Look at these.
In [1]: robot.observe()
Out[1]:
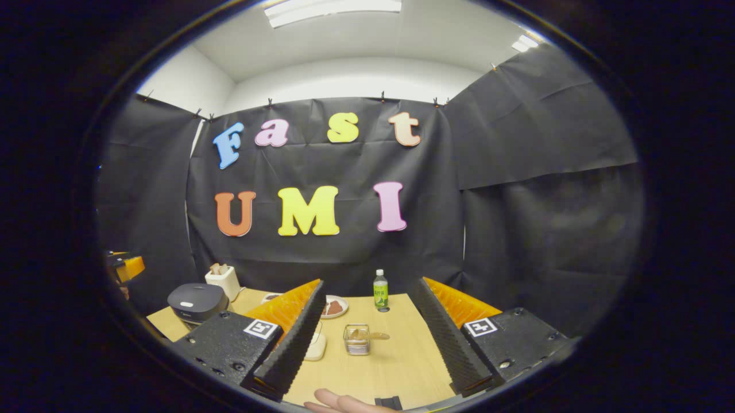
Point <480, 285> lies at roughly 82cm from the camera.
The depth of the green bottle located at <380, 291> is 70cm.
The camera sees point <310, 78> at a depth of 109cm.
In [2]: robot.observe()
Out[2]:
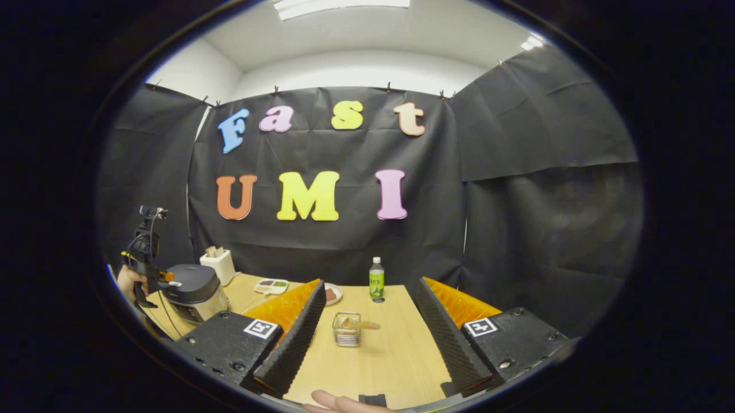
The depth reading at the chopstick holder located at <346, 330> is 40cm.
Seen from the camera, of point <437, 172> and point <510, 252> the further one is point <437, 172>.
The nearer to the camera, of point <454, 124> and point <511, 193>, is point <511, 193>.
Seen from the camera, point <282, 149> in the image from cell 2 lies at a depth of 95cm.
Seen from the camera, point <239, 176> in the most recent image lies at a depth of 91cm.
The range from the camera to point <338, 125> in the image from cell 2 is 99cm.
